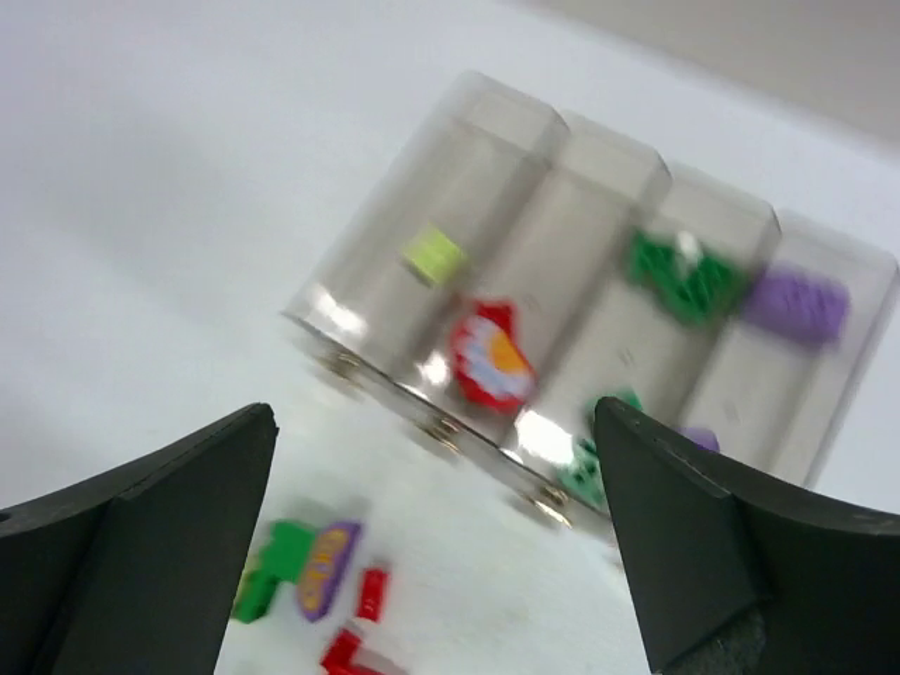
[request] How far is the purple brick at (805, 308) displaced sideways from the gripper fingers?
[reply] Maybe 23.3 cm to the right.
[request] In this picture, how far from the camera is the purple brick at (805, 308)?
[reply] 35.4 cm from the camera.
